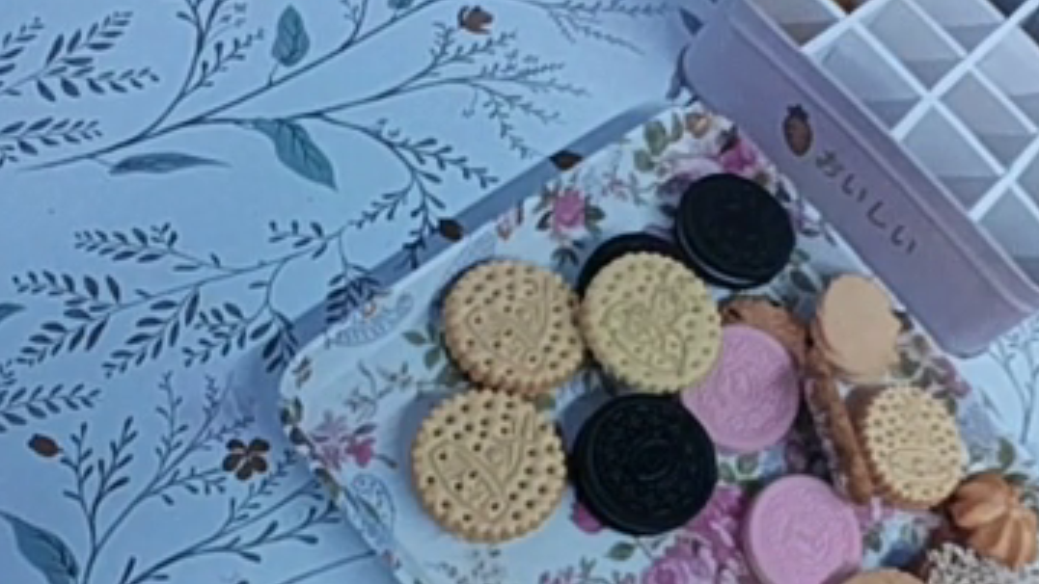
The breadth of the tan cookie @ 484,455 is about 4.7 centimeters.
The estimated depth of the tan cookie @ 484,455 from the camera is 29.6 centimeters.
